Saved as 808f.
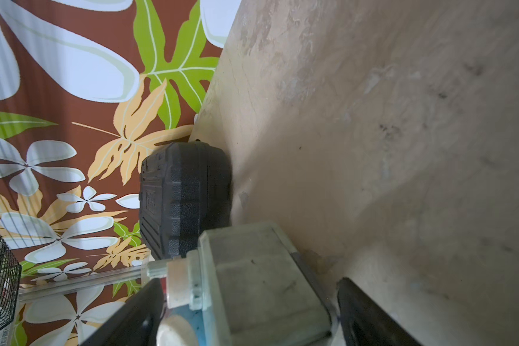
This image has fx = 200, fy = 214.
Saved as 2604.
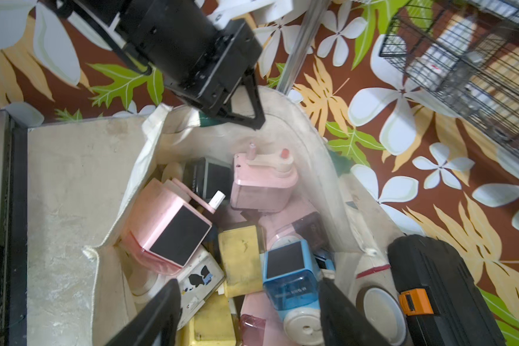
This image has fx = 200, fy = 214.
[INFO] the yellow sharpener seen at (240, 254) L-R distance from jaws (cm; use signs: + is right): -1.2
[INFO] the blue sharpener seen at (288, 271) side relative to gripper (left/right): right
